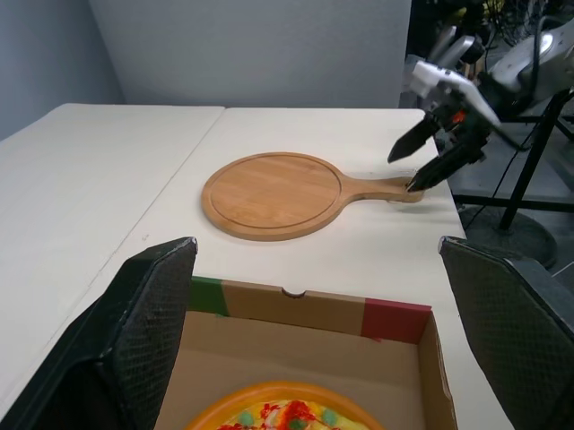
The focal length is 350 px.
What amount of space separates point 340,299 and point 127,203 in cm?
33.6

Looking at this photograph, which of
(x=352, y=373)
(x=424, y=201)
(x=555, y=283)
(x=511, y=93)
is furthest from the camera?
(x=424, y=201)

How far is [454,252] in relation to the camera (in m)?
0.096

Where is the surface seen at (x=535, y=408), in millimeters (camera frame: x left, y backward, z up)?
(-46, -65, -36)

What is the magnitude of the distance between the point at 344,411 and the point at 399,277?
147 millimetres

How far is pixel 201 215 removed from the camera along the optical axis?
1.465 ft

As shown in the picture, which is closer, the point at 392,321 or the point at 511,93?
the point at 392,321

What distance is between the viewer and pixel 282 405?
25.2 cm

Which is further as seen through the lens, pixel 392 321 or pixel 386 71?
pixel 386 71

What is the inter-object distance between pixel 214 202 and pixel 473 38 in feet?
1.152

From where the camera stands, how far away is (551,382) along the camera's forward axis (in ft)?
0.200

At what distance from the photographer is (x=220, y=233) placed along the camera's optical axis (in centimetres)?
41.7

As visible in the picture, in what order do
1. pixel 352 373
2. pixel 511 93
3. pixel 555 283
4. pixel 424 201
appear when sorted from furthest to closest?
pixel 424 201, pixel 511 93, pixel 352 373, pixel 555 283

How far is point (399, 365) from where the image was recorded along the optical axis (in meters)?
0.280

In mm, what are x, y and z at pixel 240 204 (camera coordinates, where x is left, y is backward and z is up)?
(60, -447, 13)

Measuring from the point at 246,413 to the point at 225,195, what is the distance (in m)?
0.277

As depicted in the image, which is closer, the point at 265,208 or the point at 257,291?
the point at 257,291

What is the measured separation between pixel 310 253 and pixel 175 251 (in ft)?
0.987

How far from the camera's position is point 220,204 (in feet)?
1.476

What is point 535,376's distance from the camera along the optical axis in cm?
6.5

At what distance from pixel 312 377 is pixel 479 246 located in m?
0.228

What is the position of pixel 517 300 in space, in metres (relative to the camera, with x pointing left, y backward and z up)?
(-0.045, -0.069, -0.017)

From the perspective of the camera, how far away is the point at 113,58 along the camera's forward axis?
801 millimetres
